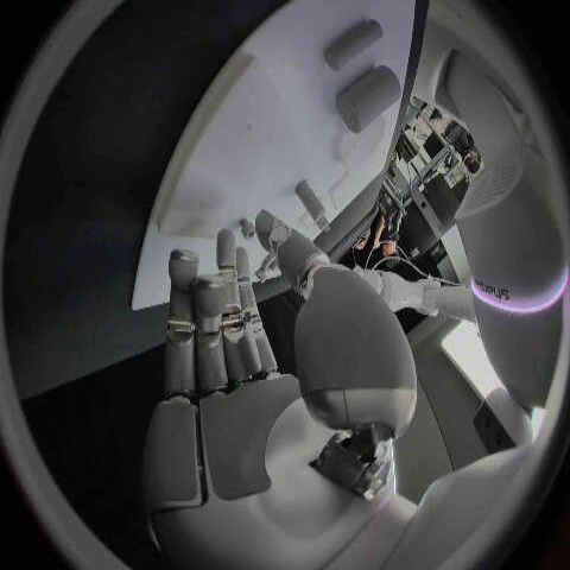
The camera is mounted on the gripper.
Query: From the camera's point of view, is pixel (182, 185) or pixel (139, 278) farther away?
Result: pixel (139, 278)
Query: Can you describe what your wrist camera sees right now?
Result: A grey, jointed robot hand fills the lower part of a round fisheye view, with its fingers pointing up toward a pale tabletop. A few grey cylinder-like objects rest on the table, and a light-coloured robot body with a glowing purple ring is on the right. The background beyond the table is cluttered, with what look like cables and equipment.
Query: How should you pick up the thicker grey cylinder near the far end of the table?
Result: Wrap your fingers around its curved sides and lift gently.
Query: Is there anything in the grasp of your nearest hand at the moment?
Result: No, it looks empty.
